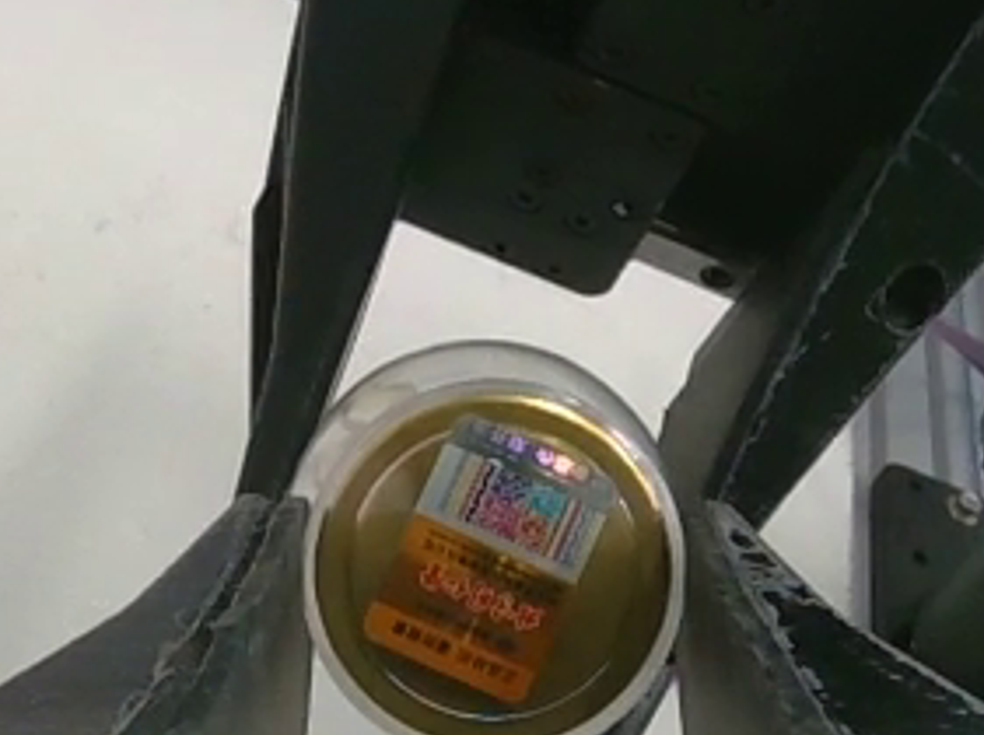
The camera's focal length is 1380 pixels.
Query: How much distance separates the camera from the sticker @ (509, 519), in m? Round it. Leave out the unit.
Result: 0.14
Query: check: width of the sticker @ (509, 519) < 0.03 meters?
Result: yes
